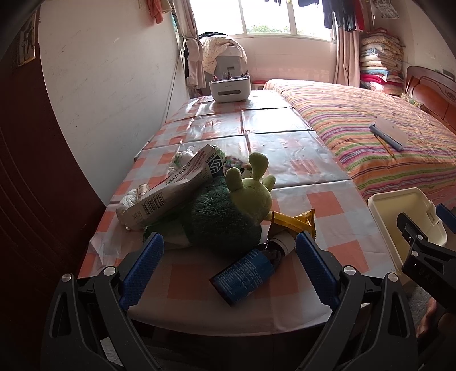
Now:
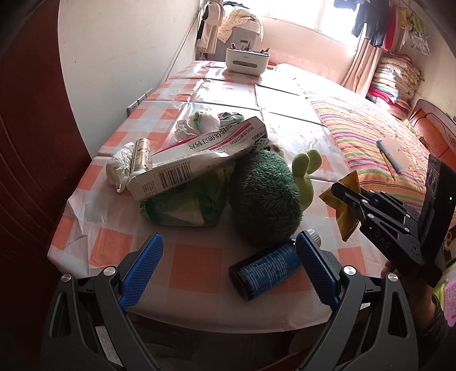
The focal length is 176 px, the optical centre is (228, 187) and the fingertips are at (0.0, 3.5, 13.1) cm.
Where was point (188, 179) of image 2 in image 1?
[164, 206]
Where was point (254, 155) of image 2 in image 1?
[216, 176]
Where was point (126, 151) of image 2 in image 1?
[130, 197]
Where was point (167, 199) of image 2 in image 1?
[159, 227]
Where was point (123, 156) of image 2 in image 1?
[127, 201]
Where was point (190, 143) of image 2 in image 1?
[167, 179]
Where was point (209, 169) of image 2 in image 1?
[176, 195]
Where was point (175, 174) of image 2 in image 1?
[153, 203]
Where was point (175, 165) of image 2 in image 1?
[152, 197]
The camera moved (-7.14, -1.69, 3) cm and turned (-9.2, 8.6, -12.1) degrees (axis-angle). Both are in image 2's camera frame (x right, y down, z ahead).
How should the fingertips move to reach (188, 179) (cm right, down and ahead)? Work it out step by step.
Same point in image 1: (164, 206)
Lens distortion: small
Corrected for the turn = (164, 206) rotated by (9.2, -8.6, 12.1) degrees = (132, 160)
Disparity in x = 132 - 188 = -56 px
Pixels from centre = 132 - 228 = -96 px
Depth = (focal length * move right - pixels from centre * move ahead) / disparity = (176 * (-7.14) - (-96) * 3) / (-56) = (-1256.64 - (-288)) / (-56) = -968.64 / (-56) = 17.3 cm
Right of the camera = (x - centre x) * depth / focal length = (188 - 228) * 17.3 / 176 = -3.9 cm
Down from the camera = (y - centre y) * depth / focal length = (179 - 187) * 17.3 / 176 = -0.8 cm
Offset = (right, down, depth) - fingertips = (-3.9, -0.8, 17.3) - (0.0, 3.5, 13.1) = (-3.9, -4.3, 4.2) cm
Would the fingertips close on that exact spot? no
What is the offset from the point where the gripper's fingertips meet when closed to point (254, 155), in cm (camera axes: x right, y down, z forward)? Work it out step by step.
Same point in image 1: (216, 176)
Lens distortion: small
Corrected for the turn = (216, 176) rotated by (9.2, -8.6, 12.1) degrees = (194, 141)
Disparity in x = 194 - 254 = -60 px
Pixels from centre = 194 - 228 = -34 px
Depth = (focal length * move right - pixels from centre * move ahead) / disparity = (176 * (-7.14) - (-34) * 3) / (-60) = (-1256.64 - (-102)) / (-60) = -1154.64 / (-60) = 19.2 cm
Right of the camera: about 2.9 cm
Down from the camera: about -3.7 cm
Offset = (right, down, depth) - fingertips = (2.9, -3.7, 19.2) - (0.0, 3.5, 13.1) = (2.9, -7.2, 6.1) cm
Would the fingertips close on that exact spot? no
